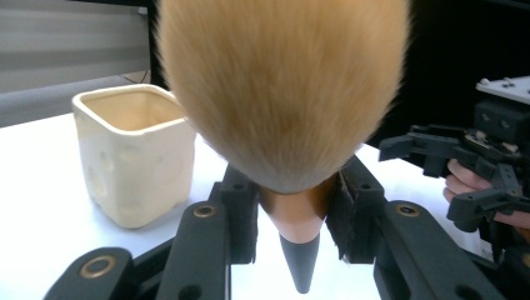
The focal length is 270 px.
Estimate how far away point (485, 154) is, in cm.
25.5
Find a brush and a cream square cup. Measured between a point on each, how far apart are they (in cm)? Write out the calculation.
Brush: pixel (281, 66), depth: about 4.8 cm
Cream square cup: pixel (136, 134), depth: about 19.8 cm
Gap in the image plane: about 9.7 cm
Depth gap = 19.8 - 4.8 = 15.0 cm
Straight-line distance = sqrt(gap in the image plane^2 + depth gap^2) = sqrt(9.7^2 + 15.0^2) = 17.9 cm
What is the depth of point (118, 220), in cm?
24.3
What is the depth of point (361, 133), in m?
0.061
